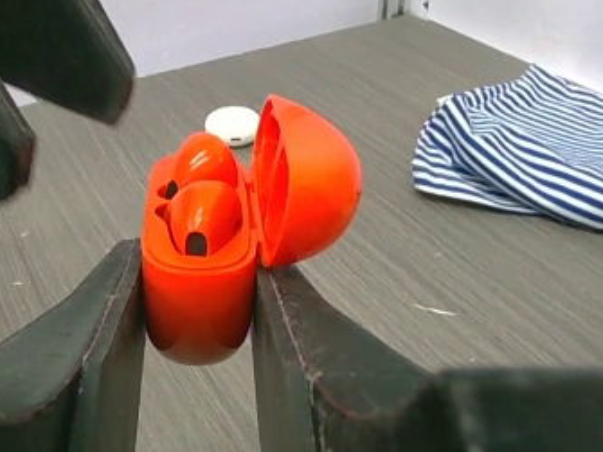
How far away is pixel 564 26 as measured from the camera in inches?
29.23

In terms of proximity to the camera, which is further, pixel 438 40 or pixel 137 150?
pixel 438 40

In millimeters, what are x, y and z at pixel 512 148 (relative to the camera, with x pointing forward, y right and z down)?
(541, 153, -58)

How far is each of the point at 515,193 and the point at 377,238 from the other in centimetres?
10.6

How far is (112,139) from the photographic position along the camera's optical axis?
2.019 feet

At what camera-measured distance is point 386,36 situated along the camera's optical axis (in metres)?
0.81

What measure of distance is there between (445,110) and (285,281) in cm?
46.2

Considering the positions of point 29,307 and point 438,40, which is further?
point 438,40

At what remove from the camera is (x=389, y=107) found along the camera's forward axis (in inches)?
26.30

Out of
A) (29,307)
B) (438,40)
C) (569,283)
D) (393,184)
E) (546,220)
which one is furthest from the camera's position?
(438,40)

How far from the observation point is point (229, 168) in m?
0.14

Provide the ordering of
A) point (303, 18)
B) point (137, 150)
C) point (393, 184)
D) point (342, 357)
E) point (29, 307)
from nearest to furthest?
1. point (342, 357)
2. point (29, 307)
3. point (393, 184)
4. point (137, 150)
5. point (303, 18)

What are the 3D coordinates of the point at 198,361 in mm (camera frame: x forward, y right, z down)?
(127, -19, 24)

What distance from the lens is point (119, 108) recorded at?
0.14 m

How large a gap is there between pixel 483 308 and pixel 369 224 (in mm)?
105

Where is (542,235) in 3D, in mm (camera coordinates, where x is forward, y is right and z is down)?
(512, 164, 5)

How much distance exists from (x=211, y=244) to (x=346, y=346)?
3.8cm

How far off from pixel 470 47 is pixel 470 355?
46.6cm

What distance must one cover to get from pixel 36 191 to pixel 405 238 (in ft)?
0.94

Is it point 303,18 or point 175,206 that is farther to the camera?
point 303,18

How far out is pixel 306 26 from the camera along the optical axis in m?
0.87

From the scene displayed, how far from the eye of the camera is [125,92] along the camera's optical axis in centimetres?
13.8

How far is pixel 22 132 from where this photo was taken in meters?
0.11
